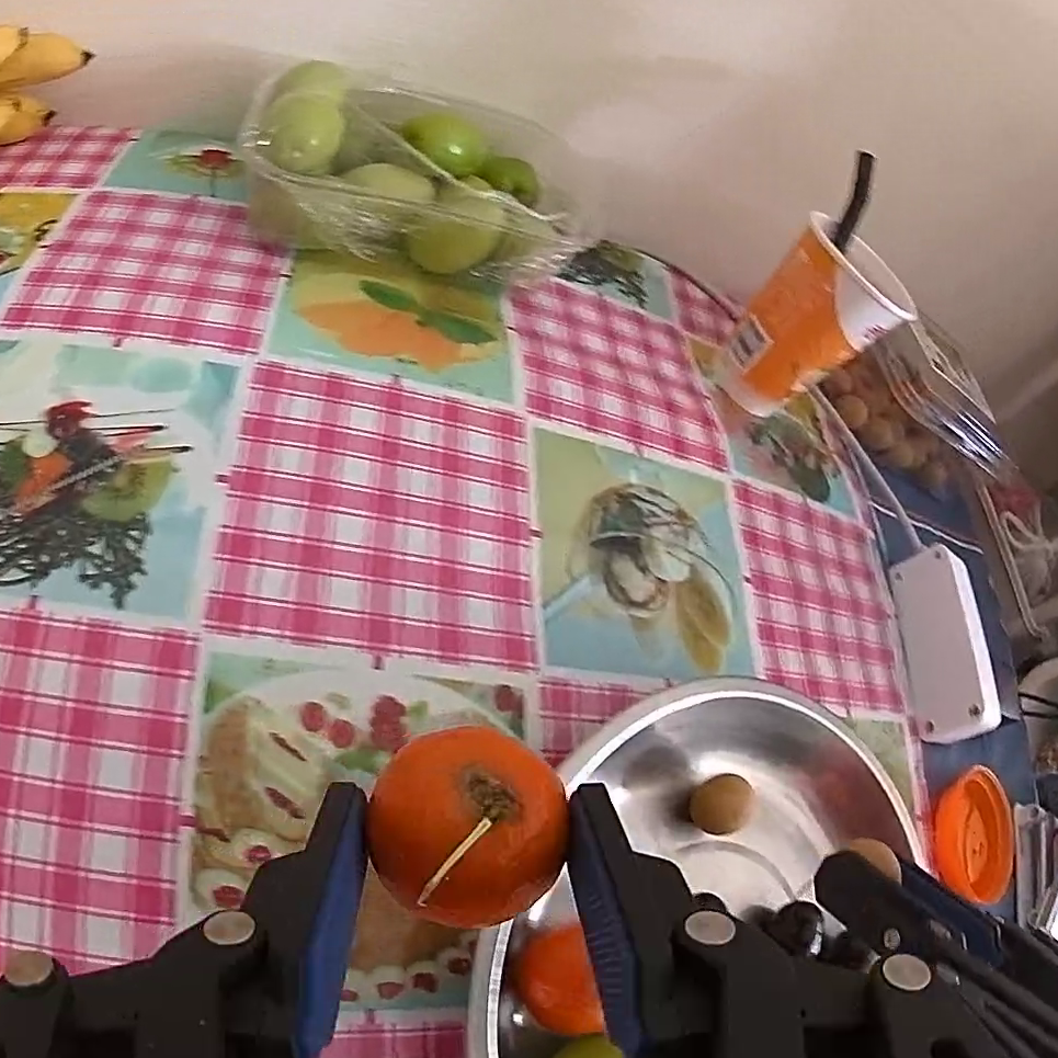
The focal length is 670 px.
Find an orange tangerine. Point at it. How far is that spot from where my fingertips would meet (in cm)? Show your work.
Where the fingertips would meet: pixel (459, 806), depth ≈ 13.1 cm
Orange tangerine: pixel (468, 823), depth ≈ 10.6 cm
Ahead = object depth − fingertip depth = 10.6 − 13.1 = -2.5 cm
Right of the fingertips ≈ 0.1 cm
Down from the fingertips ≈ -0.4 cm
Distance = √(ahead² + right² + down²) = √((-2.5)² + 0.1² + (-0.4)²) = 2.5 cm
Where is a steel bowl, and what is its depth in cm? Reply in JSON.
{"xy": [816, 744], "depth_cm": 25.9}
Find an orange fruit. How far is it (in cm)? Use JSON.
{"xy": [558, 980], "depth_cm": 18.1}
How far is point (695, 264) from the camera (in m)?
0.418
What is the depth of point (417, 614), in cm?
24.4
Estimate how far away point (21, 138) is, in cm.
26.1
